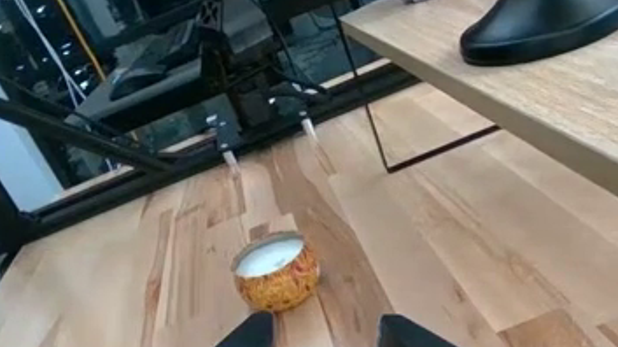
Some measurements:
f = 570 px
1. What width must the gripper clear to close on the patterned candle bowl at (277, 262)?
2.4 in
